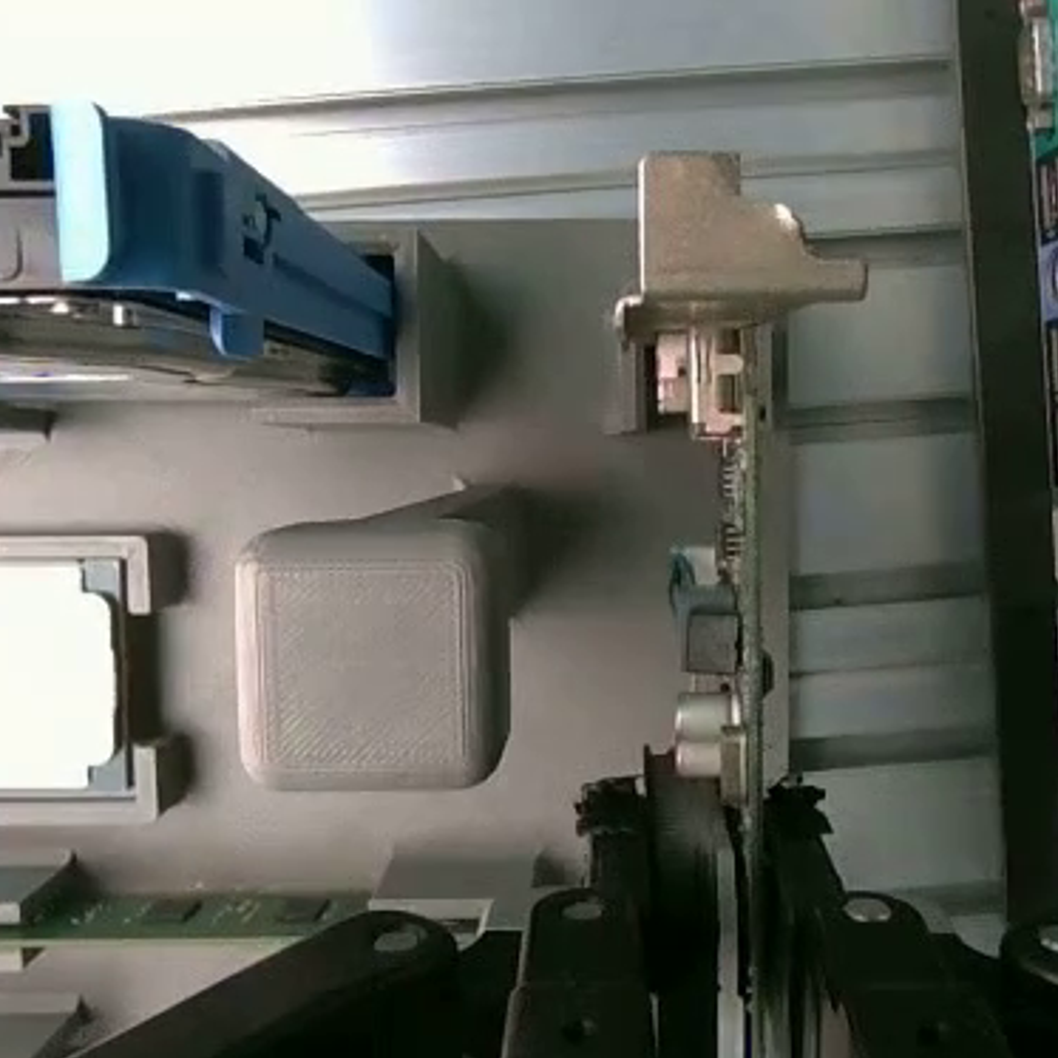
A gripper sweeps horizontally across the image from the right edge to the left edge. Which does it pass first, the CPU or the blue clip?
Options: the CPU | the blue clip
the blue clip
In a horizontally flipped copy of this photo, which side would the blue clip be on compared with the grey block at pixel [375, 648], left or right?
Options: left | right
right
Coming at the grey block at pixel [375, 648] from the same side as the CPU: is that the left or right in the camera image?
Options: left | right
left
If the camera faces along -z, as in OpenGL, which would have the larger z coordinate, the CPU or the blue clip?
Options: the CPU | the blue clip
the blue clip
